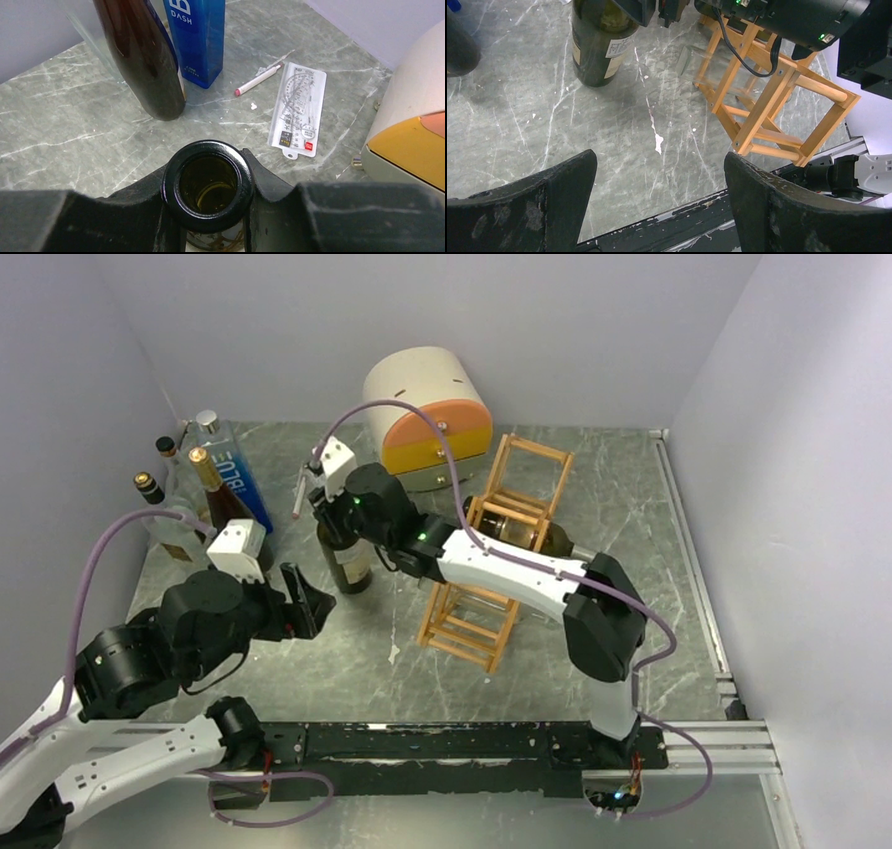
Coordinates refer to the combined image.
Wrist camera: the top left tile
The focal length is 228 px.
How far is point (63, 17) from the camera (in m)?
0.419
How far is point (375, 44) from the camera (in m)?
0.447
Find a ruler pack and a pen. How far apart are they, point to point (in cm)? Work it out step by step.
Ruler pack: at (298, 110), depth ≈ 40.3 cm
Pen: at (260, 80), depth ≈ 41.9 cm
Offset across the image ≈ 8.6 cm
Depth offset = 41.9 - 40.3 = 1.6 cm
Straight-line distance = sqrt(offset across the image^2 + depth offset^2) = sqrt(8.6^2 + 1.6^2) = 8.7 cm
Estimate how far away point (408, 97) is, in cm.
24.6
